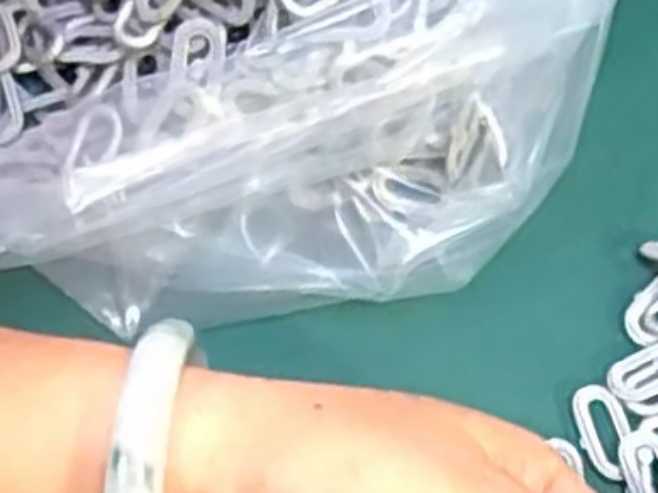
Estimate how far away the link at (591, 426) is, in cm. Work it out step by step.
Edge pixels: (592, 383), (618, 481)
Actual size ≈ 2.7 cm
Apparent size = sqrt((618 - 592)^2 + (481 - 383)^2) = 101 px
Focal length ≈ 1100 px
Depth = focal length * actual size / apparent size = 1100 * 2.7 / 101 = 29.4 cm
